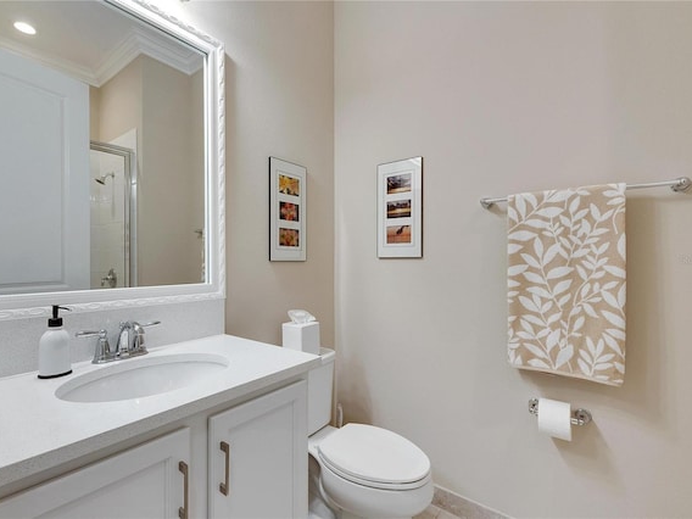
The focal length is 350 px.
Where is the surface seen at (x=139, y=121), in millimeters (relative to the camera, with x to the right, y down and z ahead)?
(-755, -505, 1254)

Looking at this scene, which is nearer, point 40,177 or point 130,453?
point 130,453

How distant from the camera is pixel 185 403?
0.77m

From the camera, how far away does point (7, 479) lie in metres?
0.54

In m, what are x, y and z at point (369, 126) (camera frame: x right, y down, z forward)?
(0.13, -0.74, 1.95)

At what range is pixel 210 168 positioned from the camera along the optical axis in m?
1.42

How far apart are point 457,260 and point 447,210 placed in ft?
0.80

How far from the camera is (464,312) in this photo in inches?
65.0

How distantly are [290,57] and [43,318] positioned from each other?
1553 mm

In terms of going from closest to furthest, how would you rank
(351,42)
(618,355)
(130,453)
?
(130,453)
(618,355)
(351,42)

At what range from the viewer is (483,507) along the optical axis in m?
1.59

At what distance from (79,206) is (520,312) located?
5.35 ft

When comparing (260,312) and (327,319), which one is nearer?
(260,312)

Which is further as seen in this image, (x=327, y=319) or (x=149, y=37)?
(x=327, y=319)

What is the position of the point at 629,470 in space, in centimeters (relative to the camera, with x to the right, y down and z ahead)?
(102, 76, 131)

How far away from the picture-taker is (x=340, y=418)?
201 cm

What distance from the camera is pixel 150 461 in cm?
73

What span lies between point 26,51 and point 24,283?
0.67 m

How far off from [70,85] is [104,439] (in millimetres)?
1062

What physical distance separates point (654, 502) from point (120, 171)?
86.4 inches

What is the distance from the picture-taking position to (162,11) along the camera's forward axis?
49.2 inches

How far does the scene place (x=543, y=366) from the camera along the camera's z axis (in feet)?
4.57

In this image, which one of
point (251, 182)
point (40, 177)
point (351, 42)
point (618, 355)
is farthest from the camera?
point (351, 42)
